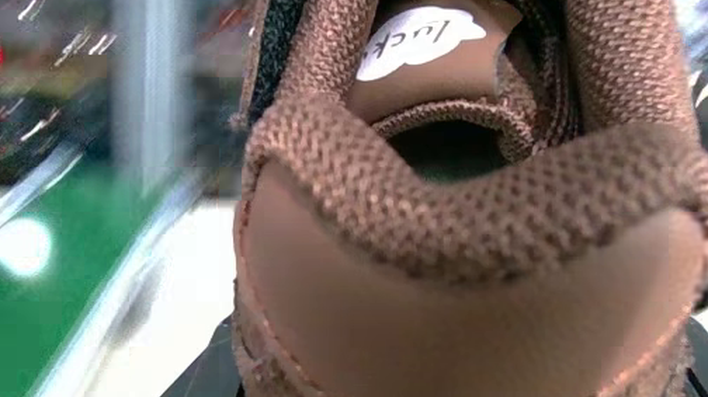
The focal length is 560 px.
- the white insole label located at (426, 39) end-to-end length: 1.7 centimetres
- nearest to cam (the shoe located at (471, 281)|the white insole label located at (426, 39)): the shoe
